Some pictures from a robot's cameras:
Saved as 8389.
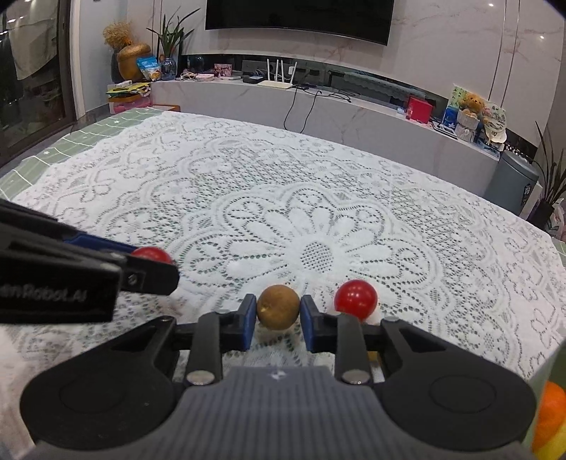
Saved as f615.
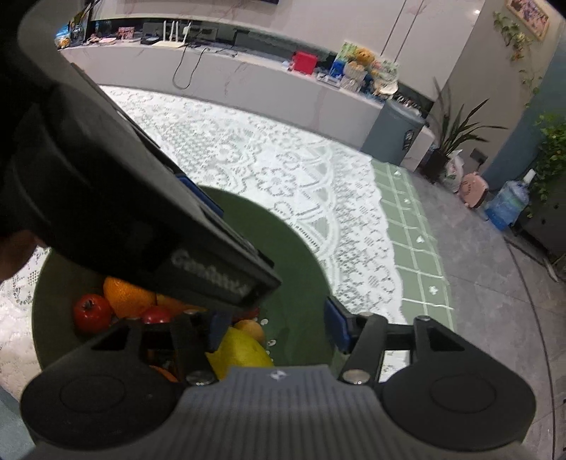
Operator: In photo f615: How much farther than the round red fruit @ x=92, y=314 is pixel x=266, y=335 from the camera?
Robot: Taking the round red fruit @ x=92, y=314 as the reference, pixel x=266, y=335 is farther away by 3.0 inches.
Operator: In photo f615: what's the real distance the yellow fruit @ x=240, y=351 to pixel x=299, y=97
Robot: The distance from the yellow fruit @ x=240, y=351 to pixel x=299, y=97 is 59.5 inches.
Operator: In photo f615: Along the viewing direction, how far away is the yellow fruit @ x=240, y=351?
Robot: Measured from the camera, the yellow fruit @ x=240, y=351 is 5.9 inches away.
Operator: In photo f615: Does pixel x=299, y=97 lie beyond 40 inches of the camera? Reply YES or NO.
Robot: YES
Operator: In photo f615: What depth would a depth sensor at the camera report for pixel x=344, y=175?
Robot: Measured from the camera, pixel x=344, y=175 is 17.5 inches away.
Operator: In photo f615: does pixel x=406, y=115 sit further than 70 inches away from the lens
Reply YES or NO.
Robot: NO
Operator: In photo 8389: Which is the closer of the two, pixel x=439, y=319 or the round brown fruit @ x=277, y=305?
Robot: In the comparison between pixel x=439, y=319 and the round brown fruit @ x=277, y=305, the closer to the camera is the round brown fruit @ x=277, y=305.
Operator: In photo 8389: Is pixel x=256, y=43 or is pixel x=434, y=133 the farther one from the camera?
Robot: Comparing pixel x=434, y=133 and pixel x=256, y=43, the more distant object is pixel x=256, y=43.
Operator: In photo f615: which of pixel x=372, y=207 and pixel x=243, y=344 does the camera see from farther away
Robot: Of pixel x=372, y=207 and pixel x=243, y=344, the more distant from the viewpoint is pixel x=372, y=207.
